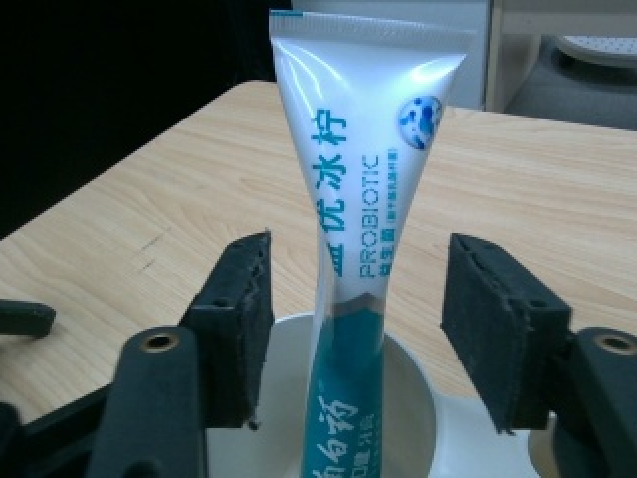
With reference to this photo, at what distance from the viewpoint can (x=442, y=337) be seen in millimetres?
246

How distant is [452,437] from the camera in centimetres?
11.5

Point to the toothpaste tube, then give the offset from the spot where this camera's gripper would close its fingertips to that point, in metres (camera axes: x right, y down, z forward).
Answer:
(363,200), offset (-0.001, -0.014, -0.030)

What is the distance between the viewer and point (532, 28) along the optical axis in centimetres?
115.4

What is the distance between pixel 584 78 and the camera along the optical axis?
1513mm

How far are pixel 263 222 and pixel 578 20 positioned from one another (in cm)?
115.8

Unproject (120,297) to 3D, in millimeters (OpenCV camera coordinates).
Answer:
(-144, 43, 315)

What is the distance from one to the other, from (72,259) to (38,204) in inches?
39.91

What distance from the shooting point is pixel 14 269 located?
36.2cm

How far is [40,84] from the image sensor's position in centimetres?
108.9

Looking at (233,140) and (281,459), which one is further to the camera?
(233,140)

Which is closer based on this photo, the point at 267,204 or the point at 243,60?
the point at 267,204

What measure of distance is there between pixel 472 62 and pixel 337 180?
1.387 meters

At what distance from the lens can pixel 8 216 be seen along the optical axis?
3.709 feet

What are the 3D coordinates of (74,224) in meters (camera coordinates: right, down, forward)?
(-0.223, -0.014, 0.395)

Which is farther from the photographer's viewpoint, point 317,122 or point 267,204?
point 267,204

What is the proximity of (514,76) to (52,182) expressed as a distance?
148.1 centimetres

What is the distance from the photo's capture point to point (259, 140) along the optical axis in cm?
44.7
